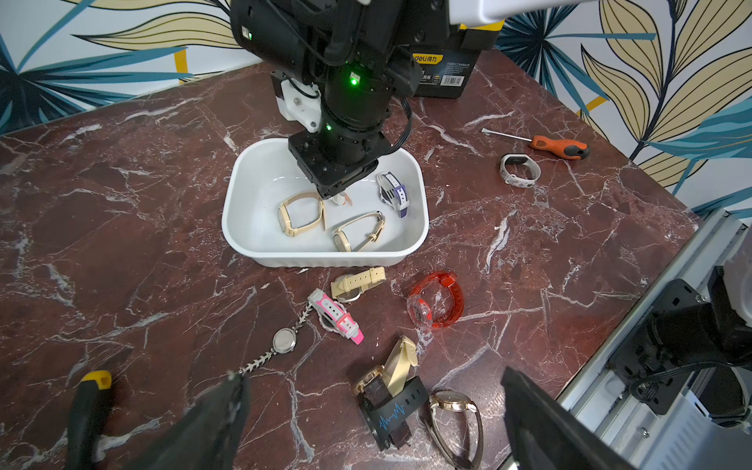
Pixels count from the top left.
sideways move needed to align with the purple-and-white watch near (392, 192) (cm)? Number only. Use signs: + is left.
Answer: -2.6
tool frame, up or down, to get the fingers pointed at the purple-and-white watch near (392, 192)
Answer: down
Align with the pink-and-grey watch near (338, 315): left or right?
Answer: left
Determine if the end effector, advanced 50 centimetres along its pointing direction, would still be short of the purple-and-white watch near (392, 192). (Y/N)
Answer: N
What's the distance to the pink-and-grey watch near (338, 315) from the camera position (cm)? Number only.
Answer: 29.9
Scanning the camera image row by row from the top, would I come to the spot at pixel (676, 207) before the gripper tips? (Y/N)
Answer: Y
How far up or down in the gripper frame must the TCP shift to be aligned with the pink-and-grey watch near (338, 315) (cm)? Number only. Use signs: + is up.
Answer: -12.4
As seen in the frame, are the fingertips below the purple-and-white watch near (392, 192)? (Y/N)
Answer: Y
